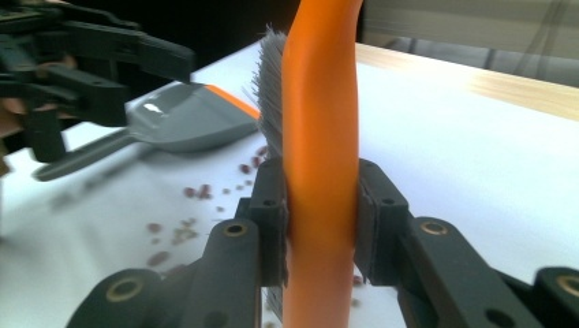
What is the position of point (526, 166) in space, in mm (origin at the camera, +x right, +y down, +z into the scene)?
(204, 2, 253)

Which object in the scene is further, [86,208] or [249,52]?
[249,52]

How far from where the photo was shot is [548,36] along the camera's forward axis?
1058mm

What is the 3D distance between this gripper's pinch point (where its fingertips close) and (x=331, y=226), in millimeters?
29

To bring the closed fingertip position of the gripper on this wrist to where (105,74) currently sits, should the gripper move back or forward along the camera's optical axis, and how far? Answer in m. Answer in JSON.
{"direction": "forward", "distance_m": 0.095}

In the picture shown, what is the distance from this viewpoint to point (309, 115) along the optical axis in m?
0.082

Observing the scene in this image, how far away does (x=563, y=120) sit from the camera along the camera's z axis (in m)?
0.285

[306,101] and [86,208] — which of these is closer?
[306,101]

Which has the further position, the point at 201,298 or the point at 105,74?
the point at 105,74

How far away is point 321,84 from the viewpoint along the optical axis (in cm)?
8.0

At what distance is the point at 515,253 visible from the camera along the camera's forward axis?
20.0 cm

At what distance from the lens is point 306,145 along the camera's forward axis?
83 mm

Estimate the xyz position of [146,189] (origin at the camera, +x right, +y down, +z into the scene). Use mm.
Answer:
(-155, 28, 323)

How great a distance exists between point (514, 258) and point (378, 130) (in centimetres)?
17.1

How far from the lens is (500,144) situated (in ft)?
0.910

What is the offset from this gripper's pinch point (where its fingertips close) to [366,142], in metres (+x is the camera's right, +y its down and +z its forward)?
(0.073, -0.028, 0.202)

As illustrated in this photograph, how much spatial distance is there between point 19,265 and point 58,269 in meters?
0.046

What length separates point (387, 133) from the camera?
1.047 feet

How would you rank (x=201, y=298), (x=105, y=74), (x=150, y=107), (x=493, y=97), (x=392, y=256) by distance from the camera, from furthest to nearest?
1. (x=150, y=107)
2. (x=493, y=97)
3. (x=105, y=74)
4. (x=392, y=256)
5. (x=201, y=298)

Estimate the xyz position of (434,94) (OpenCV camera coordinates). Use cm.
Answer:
(17.6, -8.2, 35.7)

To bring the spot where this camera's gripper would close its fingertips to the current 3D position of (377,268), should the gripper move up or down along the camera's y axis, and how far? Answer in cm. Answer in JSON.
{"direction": "down", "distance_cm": 2.1}

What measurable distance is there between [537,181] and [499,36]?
4.111 feet

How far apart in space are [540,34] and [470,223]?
1269 mm

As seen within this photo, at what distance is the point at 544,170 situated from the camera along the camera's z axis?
0.247 m

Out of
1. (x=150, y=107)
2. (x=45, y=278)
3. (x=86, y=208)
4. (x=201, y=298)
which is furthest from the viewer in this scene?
(x=150, y=107)

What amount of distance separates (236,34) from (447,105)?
2.267 ft

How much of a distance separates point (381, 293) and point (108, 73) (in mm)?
241
